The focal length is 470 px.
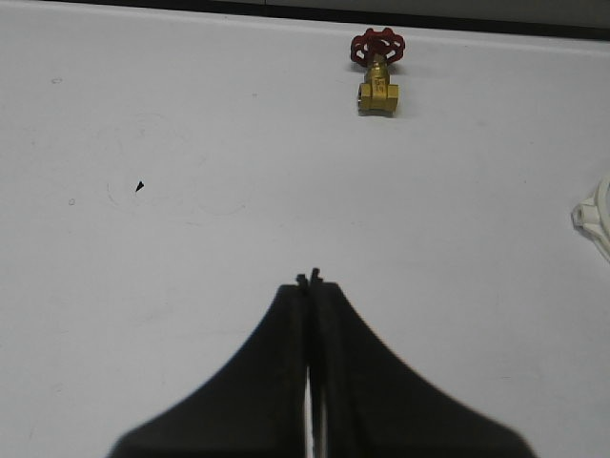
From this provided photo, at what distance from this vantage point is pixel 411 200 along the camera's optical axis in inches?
15.32

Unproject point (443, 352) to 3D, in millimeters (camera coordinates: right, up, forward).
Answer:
(95, -99, 322)

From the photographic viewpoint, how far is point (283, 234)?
36.5 centimetres

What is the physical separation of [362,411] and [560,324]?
1.078ft

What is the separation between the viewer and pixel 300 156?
0.408 metres

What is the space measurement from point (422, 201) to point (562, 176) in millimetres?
131

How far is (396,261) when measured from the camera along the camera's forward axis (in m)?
0.358

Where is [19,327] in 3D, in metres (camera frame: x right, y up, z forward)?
(-0.192, -0.080, 0.315)

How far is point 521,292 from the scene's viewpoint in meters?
0.350

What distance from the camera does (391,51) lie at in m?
0.451

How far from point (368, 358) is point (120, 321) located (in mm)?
280

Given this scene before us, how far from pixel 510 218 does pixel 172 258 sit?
0.270m

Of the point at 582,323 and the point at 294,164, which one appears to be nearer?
the point at 582,323

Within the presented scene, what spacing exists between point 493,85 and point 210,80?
0.280 meters

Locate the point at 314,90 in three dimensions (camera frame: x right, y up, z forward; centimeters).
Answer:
(0.8, 11.4, 45.4)

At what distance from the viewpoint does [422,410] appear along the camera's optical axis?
6.6 cm

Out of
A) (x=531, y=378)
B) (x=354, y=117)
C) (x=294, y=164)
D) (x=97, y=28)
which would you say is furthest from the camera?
(x=97, y=28)

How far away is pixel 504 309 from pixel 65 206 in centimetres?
34.1

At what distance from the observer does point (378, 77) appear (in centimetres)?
43.1

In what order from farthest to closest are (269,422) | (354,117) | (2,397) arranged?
(354,117), (2,397), (269,422)

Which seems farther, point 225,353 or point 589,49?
point 589,49

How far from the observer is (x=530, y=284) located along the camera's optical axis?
353 mm

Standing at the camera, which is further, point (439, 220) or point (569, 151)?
point (569, 151)
